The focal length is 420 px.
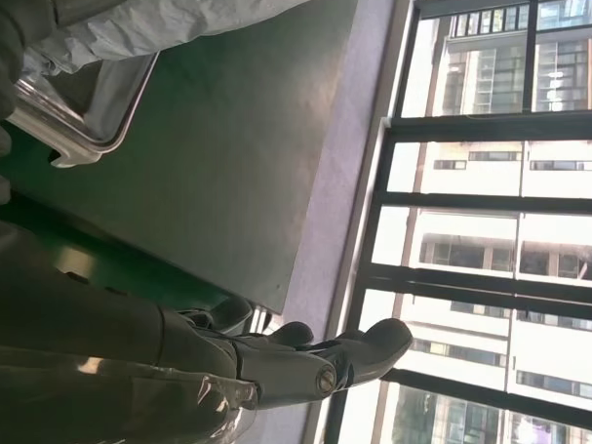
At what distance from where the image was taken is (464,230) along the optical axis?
153.1cm

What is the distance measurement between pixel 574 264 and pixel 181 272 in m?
1.410

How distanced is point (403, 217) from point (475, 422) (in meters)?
0.757

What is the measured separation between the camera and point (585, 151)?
4.524ft

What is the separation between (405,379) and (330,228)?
641mm

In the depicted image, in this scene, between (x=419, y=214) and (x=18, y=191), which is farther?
(x=419, y=214)

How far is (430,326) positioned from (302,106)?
123.4 cm

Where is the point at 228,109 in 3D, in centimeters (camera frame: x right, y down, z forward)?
(-6.3, -10.6, 39.8)

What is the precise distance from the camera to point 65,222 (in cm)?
27.3

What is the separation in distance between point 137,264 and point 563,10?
6.558ft

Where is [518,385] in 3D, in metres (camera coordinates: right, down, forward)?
(0.733, 0.541, 1.367)

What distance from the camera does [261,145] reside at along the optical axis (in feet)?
1.465

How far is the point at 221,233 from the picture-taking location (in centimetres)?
39.5

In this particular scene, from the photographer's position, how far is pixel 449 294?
1.466 m

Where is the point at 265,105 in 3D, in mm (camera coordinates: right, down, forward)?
(-32, -125, 451)

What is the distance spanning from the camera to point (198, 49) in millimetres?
359

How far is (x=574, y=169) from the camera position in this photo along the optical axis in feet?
4.545

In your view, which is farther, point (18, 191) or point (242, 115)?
point (242, 115)

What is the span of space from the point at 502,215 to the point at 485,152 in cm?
24.3

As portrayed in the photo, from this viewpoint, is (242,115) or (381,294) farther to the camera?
(381,294)

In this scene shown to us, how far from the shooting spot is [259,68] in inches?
17.33

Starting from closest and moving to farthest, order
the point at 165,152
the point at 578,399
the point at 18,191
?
the point at 18,191 → the point at 165,152 → the point at 578,399

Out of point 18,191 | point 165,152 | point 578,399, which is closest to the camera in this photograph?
point 18,191
